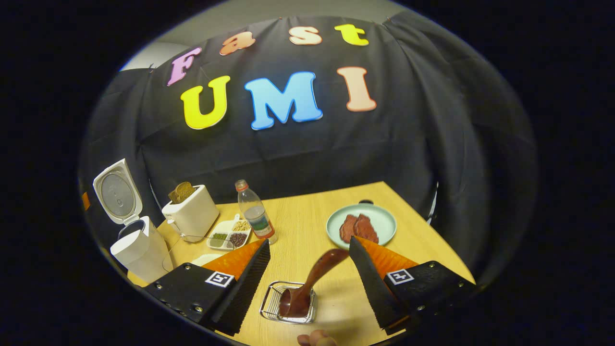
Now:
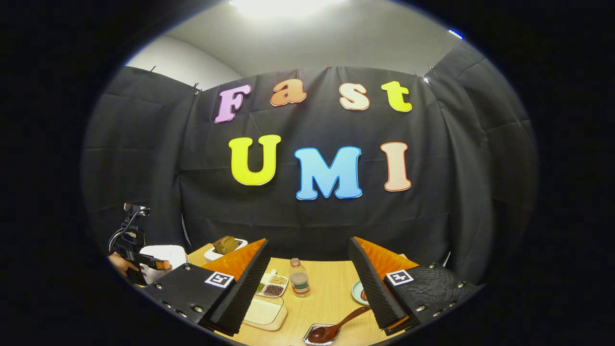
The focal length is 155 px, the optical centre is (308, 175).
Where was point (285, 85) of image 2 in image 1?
[234, 38]
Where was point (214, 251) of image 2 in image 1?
[171, 203]
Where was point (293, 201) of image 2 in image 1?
[249, 134]
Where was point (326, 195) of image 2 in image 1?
[284, 120]
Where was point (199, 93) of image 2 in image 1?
[153, 71]
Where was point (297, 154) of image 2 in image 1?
[247, 86]
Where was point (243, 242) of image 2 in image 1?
[200, 187]
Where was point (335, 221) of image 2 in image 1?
[298, 148]
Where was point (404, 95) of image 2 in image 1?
[360, 34]
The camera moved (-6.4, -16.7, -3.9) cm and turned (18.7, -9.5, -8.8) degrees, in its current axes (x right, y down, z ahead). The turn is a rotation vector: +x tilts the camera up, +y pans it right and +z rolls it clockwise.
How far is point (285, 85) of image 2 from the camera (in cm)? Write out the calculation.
In image 1: (234, 38)
Lens distortion: too large to triangulate
Estimated depth ≈ 83.8 cm
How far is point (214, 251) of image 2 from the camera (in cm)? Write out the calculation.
In image 1: (171, 203)
Lens distortion: too large to triangulate
Estimated depth ≈ 45.6 cm
